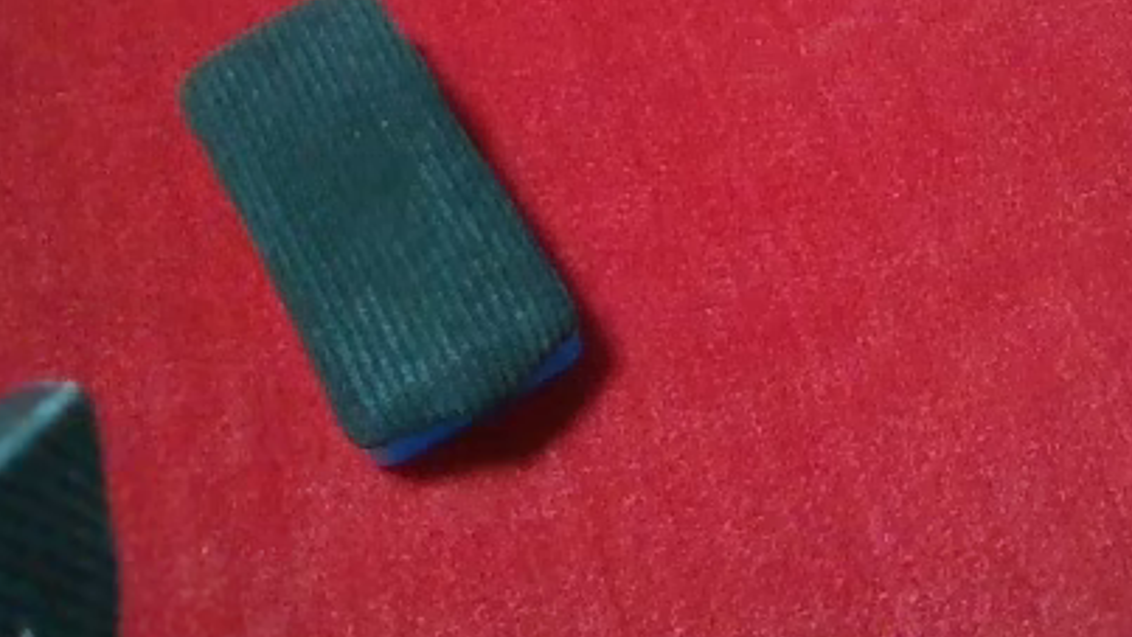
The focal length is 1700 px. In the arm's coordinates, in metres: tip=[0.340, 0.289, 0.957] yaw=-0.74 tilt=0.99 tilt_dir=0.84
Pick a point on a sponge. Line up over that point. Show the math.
Sponge: pixel (380, 220)
Where the gripper would land: below the picture
Offset right in the picture ≈ -0.078 m
Offset up in the picture ≈ 0.140 m
Picture right, in the arm's axes = (cos(yaw), sin(yaw)) = (cos(-0.74), sin(-0.74)) = (0.738, -0.674)
Picture up, in the arm's axes = (-sin(yaw), cos(yaw)) = (0.674, 0.738)
Move = offset right · picture right + offset up · picture up = -0.078 · (0.738, -0.674) + 0.140 · (0.674, 0.738) = (0.037, 0.156) m
Target = tip + move = (0.340, 0.289) + (0.037, 0.156) = (0.377, 0.445) m
Distance to move = √(0.037² + 0.156²) = 0.160 m
Lined up before the move (within 0.02 m)? 0.160 ≥ 0.02, so no
